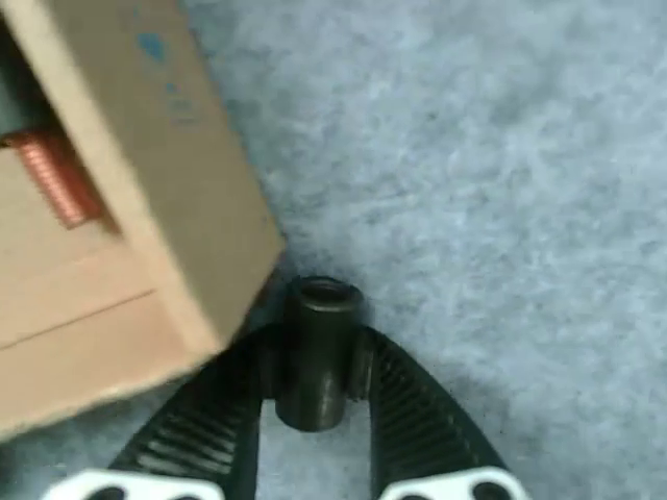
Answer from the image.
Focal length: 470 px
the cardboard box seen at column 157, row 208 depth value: 6.2 centimetres
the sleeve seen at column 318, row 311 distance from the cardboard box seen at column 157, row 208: 4.8 centimetres
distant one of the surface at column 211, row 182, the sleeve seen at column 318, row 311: the sleeve seen at column 318, row 311
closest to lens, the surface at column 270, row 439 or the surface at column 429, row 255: the surface at column 429, row 255
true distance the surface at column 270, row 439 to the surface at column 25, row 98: 10.2 centimetres
